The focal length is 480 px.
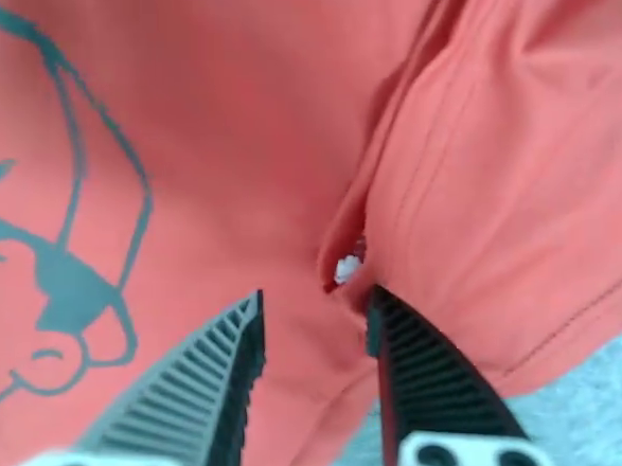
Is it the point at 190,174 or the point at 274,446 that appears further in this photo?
the point at 274,446

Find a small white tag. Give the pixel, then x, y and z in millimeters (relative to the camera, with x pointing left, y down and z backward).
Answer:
[347,269], at (-10, 10, -137)

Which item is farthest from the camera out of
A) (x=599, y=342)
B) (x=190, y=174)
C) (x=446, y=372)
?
(x=599, y=342)

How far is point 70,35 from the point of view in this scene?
10.9 centimetres

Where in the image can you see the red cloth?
(210, 156)

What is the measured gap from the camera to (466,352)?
0.150m

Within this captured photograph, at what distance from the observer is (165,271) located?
0.441 feet

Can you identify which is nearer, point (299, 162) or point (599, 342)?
point (299, 162)

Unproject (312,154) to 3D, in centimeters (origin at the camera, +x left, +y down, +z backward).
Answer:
(0.0, -2.1, -12.5)

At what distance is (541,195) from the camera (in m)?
0.130

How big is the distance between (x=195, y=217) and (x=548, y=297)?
0.346ft

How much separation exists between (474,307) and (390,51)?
0.254ft

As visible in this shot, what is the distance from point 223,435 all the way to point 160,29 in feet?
0.291

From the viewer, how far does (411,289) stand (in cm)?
13.9

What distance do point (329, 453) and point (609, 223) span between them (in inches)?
4.44

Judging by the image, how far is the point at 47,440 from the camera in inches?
5.97

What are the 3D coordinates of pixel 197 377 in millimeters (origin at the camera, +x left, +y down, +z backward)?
(23, 29, -95)

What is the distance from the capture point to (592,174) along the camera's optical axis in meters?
0.129

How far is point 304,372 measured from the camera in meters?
0.148
